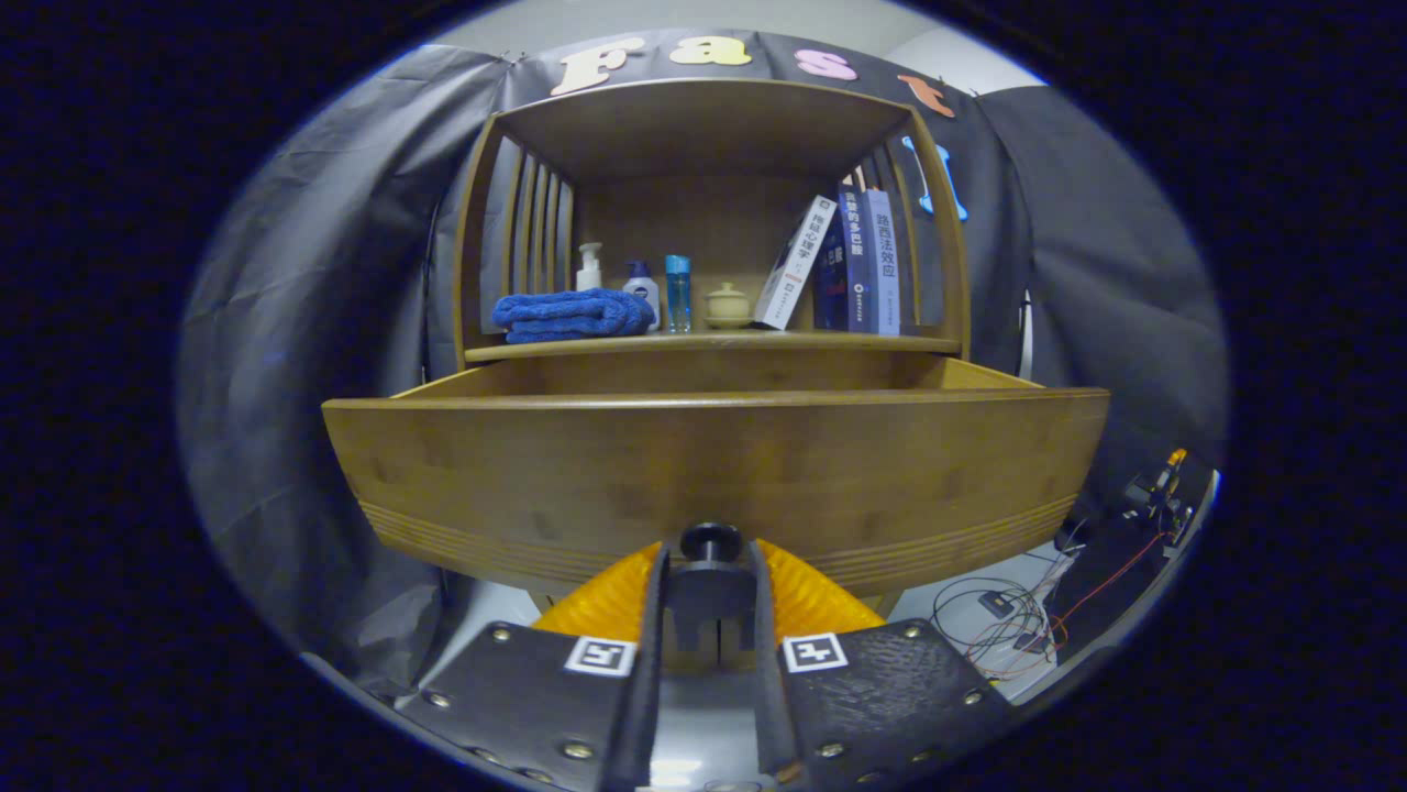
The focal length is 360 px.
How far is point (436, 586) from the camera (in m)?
0.569
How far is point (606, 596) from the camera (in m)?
0.095
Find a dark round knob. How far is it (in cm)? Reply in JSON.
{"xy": [710, 542], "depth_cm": 13.7}
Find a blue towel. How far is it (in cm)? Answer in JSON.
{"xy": [598, 311], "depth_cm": 35.8}
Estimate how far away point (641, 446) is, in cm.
13.9
